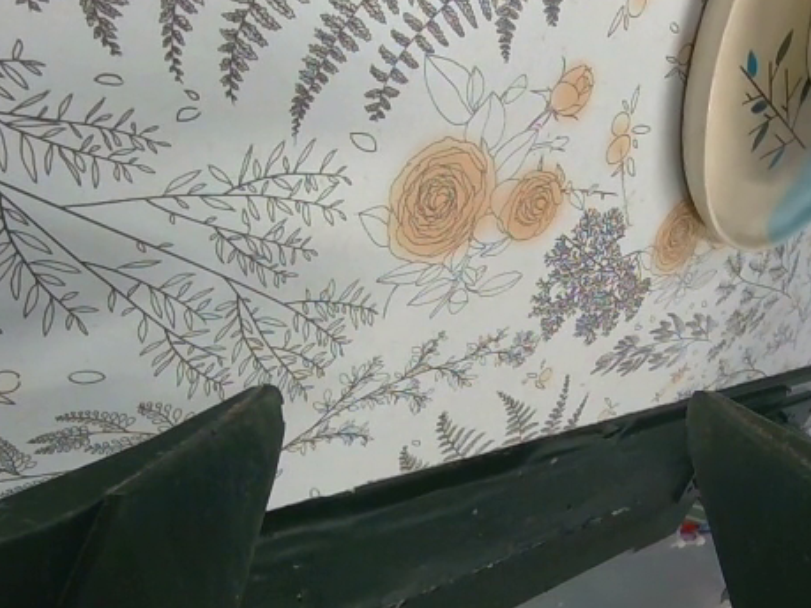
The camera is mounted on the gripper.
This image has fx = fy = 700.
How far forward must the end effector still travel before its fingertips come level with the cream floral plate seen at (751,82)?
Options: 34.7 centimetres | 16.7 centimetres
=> 16.7 centimetres
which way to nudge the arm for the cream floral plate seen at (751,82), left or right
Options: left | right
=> right
